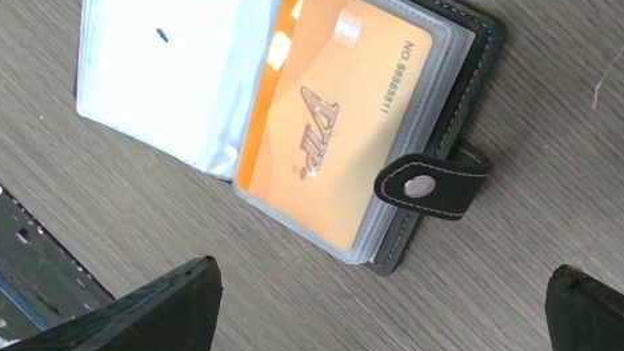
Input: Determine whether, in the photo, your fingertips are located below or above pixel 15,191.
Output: Below
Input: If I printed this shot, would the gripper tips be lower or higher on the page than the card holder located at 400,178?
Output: Lower
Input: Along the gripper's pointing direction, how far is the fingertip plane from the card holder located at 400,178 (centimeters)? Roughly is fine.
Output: Around 3 centimeters
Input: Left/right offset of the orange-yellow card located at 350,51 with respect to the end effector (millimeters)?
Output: Left: 10 millimeters
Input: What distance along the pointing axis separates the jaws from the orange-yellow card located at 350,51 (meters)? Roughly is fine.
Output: Around 0.07 meters
